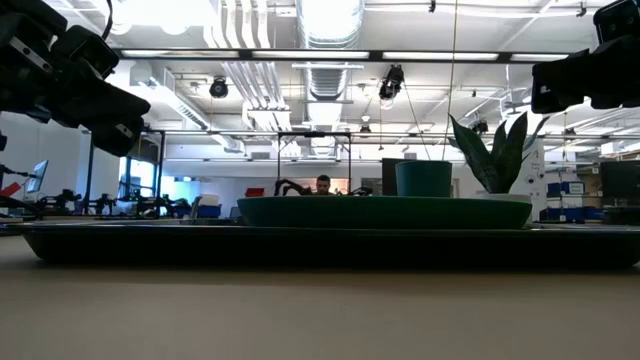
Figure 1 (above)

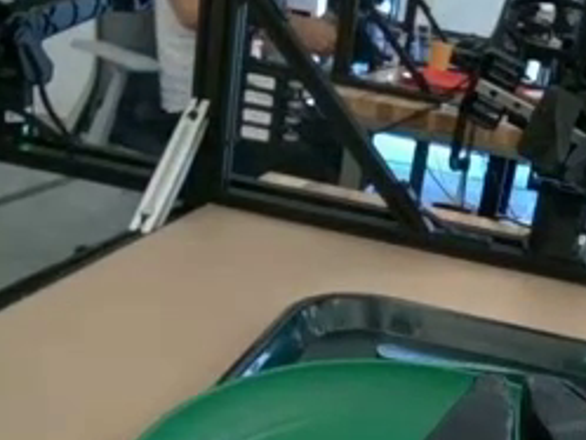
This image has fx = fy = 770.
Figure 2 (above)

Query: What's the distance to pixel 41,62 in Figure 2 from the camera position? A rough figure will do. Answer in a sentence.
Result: The depth is 35 inches.
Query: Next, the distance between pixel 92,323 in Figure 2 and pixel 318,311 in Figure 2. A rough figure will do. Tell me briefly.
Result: Around 6 inches.
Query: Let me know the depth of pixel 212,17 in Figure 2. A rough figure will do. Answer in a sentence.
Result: That's 30 inches.
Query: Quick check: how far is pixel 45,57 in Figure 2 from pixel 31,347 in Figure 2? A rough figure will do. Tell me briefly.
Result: About 19 inches, straight-line.
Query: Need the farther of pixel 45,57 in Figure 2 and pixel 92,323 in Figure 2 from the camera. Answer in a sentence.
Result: Pixel 45,57 in Figure 2 is the more distant one.
